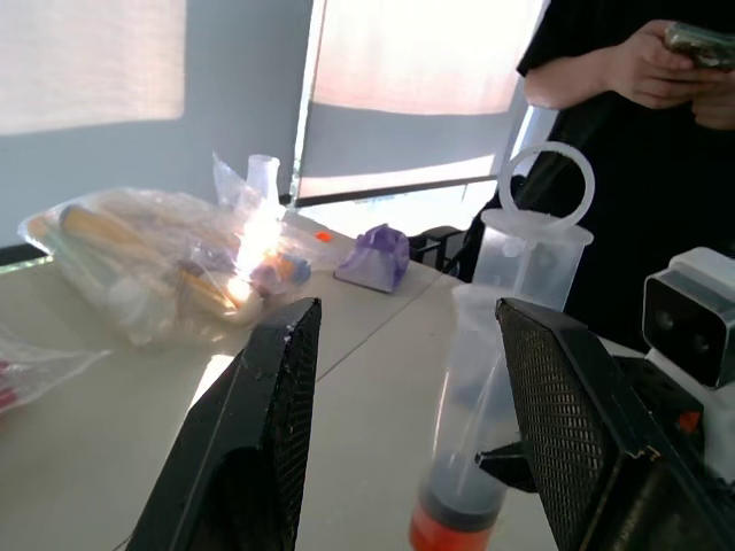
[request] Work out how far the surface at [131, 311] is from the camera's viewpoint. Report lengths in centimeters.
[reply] The depth is 43.2 centimeters.
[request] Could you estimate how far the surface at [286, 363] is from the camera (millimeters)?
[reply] The depth is 72 millimeters.
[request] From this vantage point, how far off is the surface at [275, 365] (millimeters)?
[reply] Approximately 71 millimeters.
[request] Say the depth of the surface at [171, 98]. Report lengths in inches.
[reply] Depth: 31.3 inches.
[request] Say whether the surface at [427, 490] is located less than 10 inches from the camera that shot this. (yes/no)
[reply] Yes
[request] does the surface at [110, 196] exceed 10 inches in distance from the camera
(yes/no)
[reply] Yes
